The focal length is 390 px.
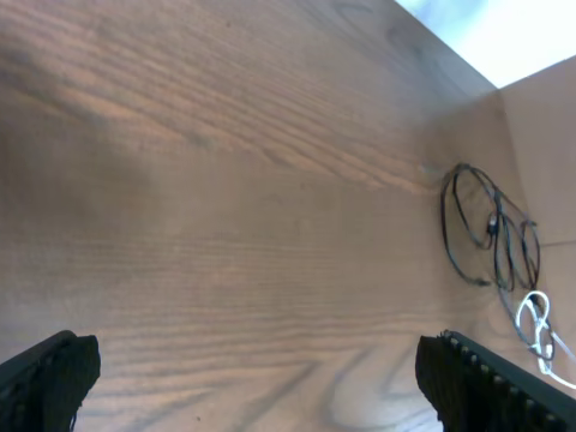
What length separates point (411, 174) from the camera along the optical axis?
55.6cm

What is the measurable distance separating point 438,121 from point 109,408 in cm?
64.8

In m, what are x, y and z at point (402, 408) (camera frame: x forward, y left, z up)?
(0.418, -0.120, -0.203)

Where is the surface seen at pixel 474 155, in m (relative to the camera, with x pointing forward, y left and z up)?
(0.774, -0.357, 0.117)

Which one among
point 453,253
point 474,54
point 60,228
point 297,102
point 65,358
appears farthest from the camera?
point 474,54

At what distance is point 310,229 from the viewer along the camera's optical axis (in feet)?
1.237

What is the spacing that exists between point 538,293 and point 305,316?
71.6cm

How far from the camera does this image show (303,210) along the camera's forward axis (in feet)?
1.234

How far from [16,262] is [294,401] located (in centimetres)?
22.8

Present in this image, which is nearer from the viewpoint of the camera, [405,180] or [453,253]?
[405,180]

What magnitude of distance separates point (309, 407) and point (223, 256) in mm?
147

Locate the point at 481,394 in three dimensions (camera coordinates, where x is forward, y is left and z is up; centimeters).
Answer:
(7.8, -3.8, -3.5)

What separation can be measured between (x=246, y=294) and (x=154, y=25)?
223 mm

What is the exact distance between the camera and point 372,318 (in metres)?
0.416

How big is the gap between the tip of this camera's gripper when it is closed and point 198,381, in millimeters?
189

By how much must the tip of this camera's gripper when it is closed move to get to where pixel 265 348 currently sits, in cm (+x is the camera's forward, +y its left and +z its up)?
(21.1, 1.0, -7.1)

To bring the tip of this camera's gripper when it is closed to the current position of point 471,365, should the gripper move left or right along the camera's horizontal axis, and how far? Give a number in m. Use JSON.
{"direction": "right", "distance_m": 0.045}

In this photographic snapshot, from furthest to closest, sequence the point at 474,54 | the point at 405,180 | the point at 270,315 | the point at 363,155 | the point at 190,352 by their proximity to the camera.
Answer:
the point at 474,54 → the point at 405,180 → the point at 363,155 → the point at 270,315 → the point at 190,352

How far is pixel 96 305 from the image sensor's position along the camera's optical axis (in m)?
0.223

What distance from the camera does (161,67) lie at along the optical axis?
0.295 metres

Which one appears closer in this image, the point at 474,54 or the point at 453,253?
the point at 453,253

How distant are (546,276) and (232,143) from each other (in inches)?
35.52

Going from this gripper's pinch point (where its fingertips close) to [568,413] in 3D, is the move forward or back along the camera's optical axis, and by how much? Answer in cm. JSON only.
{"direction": "back", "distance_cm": 3.3}

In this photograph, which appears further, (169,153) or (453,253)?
(453,253)

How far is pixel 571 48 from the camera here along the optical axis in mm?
907

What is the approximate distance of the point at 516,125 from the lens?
1001mm

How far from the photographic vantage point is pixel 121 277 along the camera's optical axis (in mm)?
237
